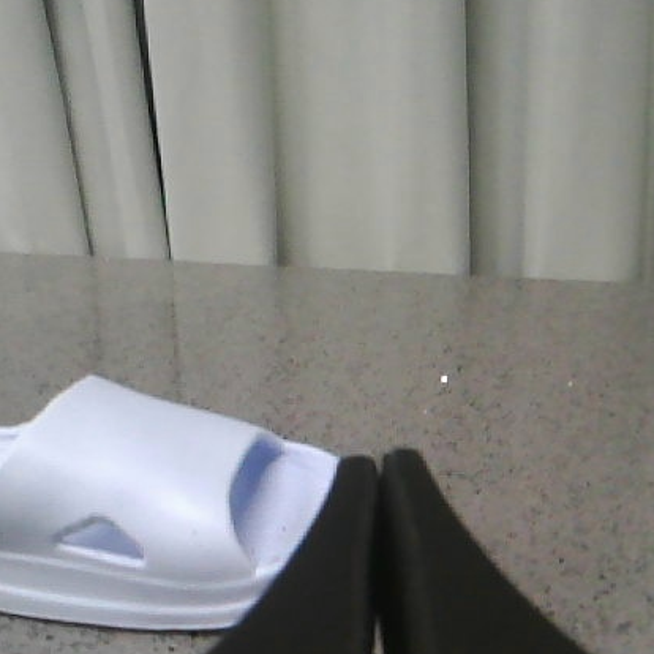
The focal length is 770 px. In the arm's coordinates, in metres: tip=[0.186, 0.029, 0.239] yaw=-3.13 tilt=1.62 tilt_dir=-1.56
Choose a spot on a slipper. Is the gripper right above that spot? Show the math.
Slipper: at (128, 507)
Where the gripper would land: below the image
Gap right in the image ≈ -0.088 m
Gap up in the image ≈ 0.131 m
Image right, in the arm's axes = (cos(yaw), sin(yaw)) = (cos(-3.13), sin(-3.13)) = (-1.000, -0.012)
Image up, in the arm's axes = (-sin(yaw), cos(yaw)) = (0.012, -1.000)
Move = gap right × image right + gap up × image up = -0.088 × (-1.000, -0.012) + 0.131 × (0.012, -1.000) = (0.090, -0.130) m
Target = tip + move = (0.186, 0.029) + (0.090, -0.130) = (0.276, -0.101) m
Distance to move = √(0.090² + (-0.130)²) = 0.158 m
Lined up (within 0.02 m)? 0.158 ≥ 0.02, so no
